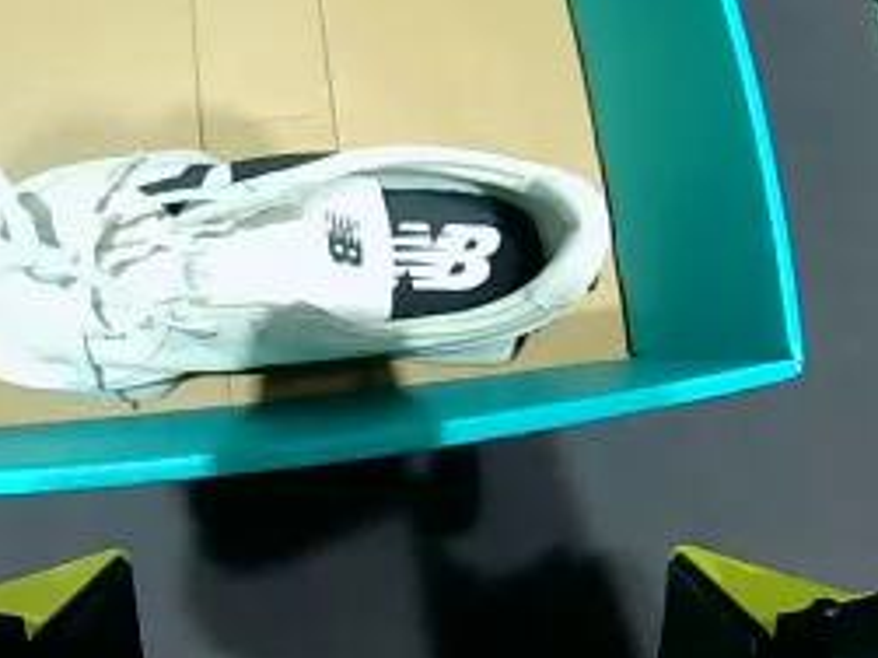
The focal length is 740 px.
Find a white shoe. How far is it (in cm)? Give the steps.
Location: (264, 267)
Opposite edges: (266, 171), (269, 370)
Size in the image = √((269 − 266)² + (370 − 171)²) = 199 px
Real size ≈ 7.4 cm
Depth = focal length × real size ÷ size in the image = 740 × 7.4 ÷ 199 = 27.5 cm
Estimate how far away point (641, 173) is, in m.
0.354
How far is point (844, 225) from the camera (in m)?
0.435
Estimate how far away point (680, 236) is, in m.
0.327
